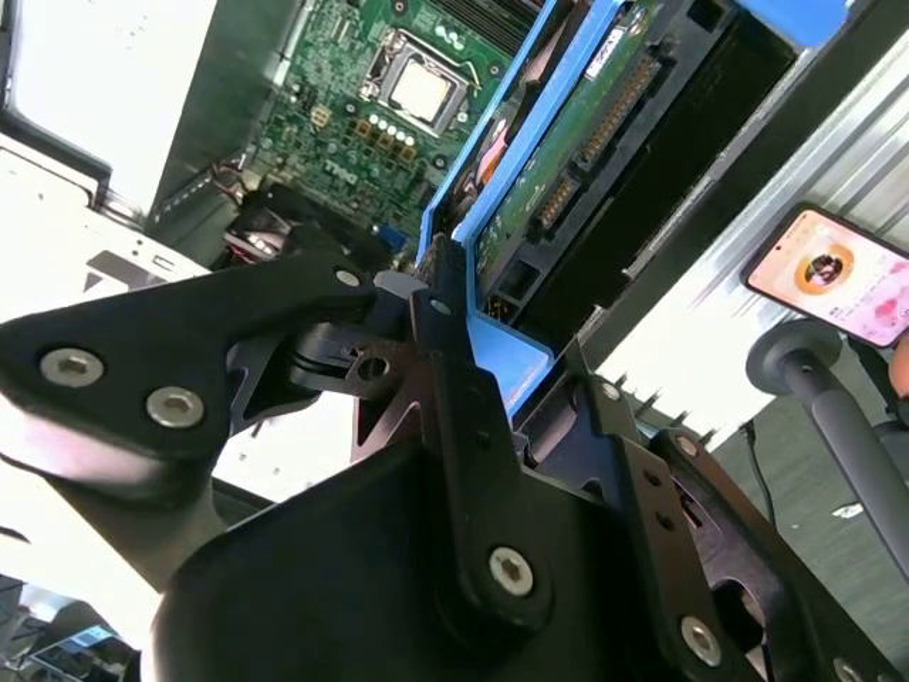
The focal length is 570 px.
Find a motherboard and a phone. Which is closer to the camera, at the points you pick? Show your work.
Motherboard: pixel (389, 84), depth ≈ 38.8 cm
Phone: pixel (825, 269), depth ≈ 45.4 cm
Depths: 38.8 < 45.4
Closer to the camera: motherboard
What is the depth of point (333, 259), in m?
0.12
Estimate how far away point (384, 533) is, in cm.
7.2
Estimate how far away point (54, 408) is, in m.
0.06
